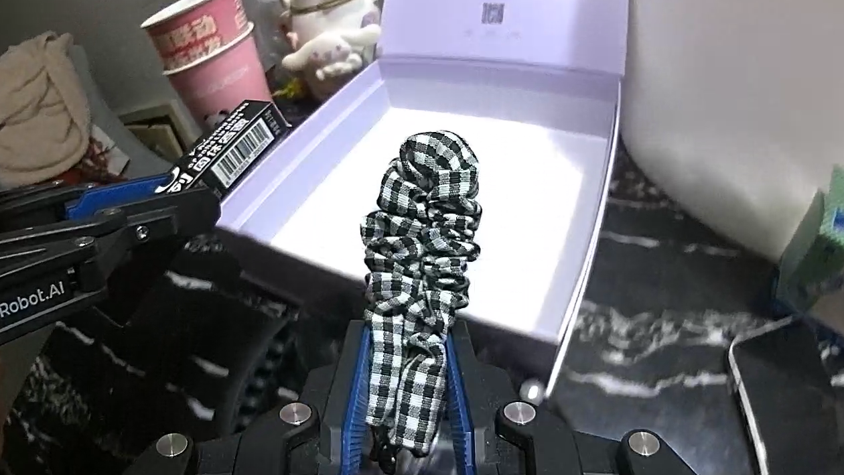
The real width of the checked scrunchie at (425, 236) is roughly 0.03m.
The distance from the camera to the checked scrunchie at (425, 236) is 0.12m.
